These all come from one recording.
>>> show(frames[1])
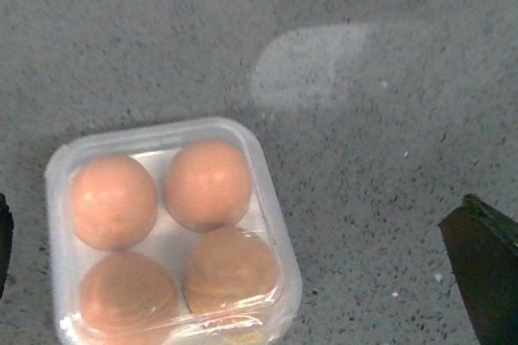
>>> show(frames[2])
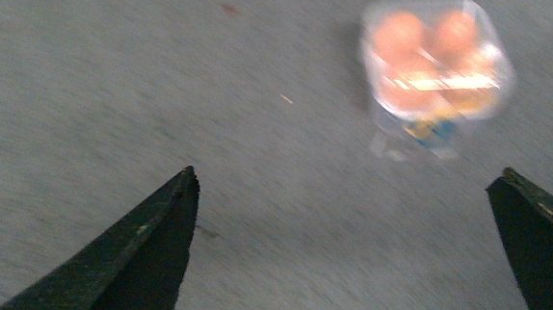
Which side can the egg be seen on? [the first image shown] Left
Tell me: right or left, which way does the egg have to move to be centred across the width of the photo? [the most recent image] Left
